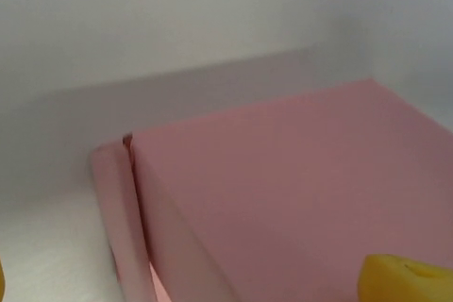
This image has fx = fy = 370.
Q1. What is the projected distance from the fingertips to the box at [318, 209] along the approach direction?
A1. 0.029 metres

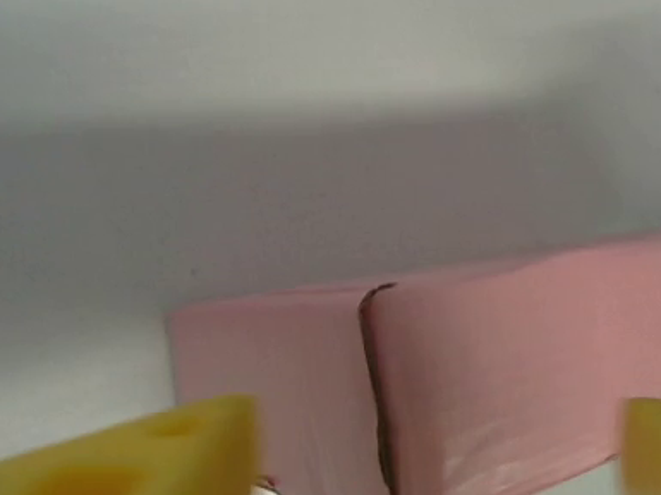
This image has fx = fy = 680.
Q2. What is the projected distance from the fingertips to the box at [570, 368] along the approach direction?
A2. 0.022 metres

